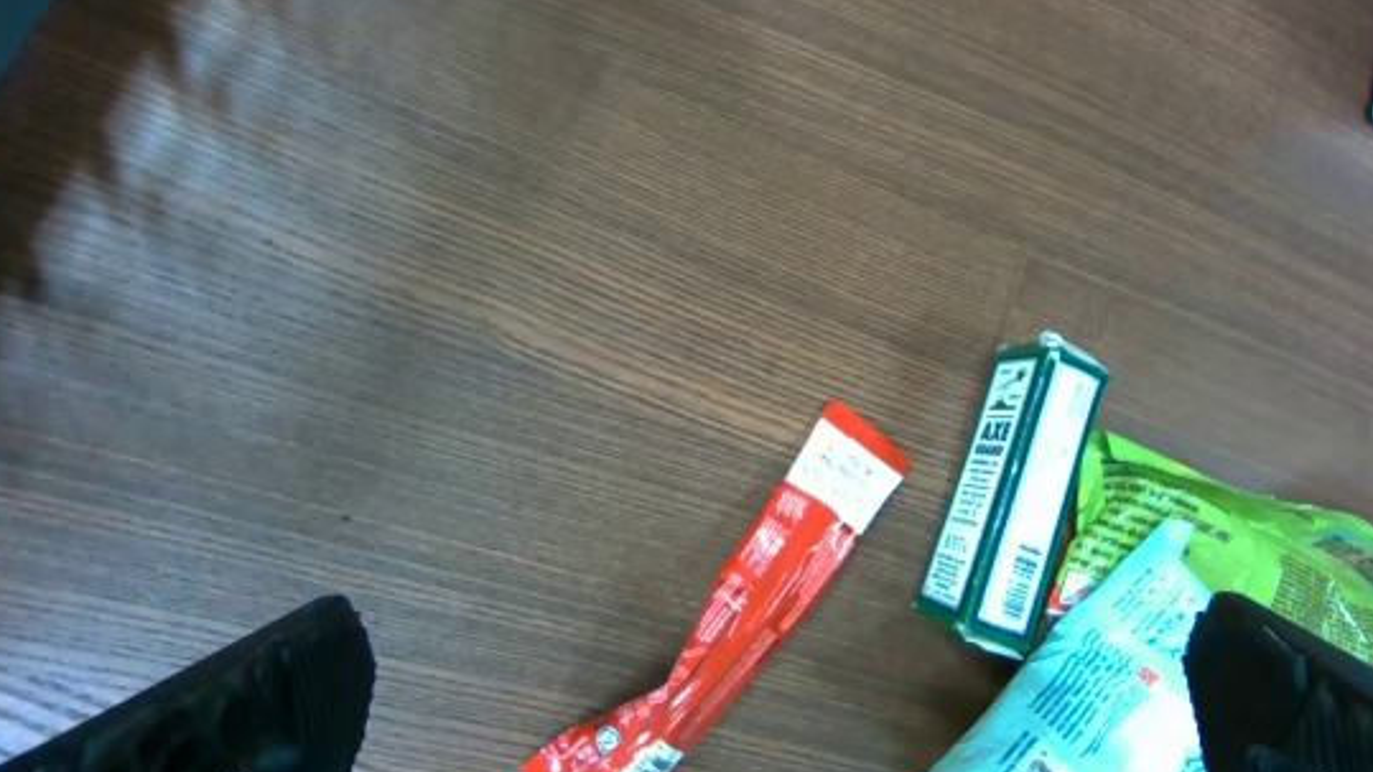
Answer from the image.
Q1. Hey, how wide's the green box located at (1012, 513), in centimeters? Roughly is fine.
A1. roughly 4 cm

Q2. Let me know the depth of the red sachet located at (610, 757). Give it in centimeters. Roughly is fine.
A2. roughly 24 cm

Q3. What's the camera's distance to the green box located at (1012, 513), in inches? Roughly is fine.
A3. roughly 10 in

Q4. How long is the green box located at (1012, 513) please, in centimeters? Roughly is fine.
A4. roughly 10 cm

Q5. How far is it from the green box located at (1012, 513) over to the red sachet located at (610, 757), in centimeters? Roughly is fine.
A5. roughly 14 cm

